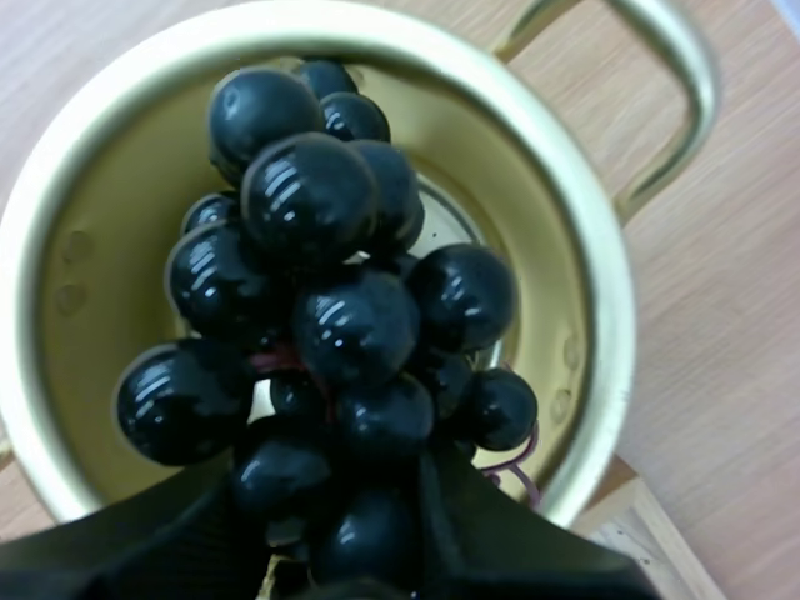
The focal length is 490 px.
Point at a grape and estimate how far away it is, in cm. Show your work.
Pixel: (328, 320)
Edges: (338, 284), (381, 383)
Size in the image = √((381 − 338)² + (383 − 284)²) = 108 px
True size ≈ 1.8 cm
Distance = focal length × true size / size in the image = 490 × 1.8 / 108 = 8.2 cm
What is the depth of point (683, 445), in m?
0.191
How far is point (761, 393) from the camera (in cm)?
18.9
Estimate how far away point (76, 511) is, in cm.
12.6
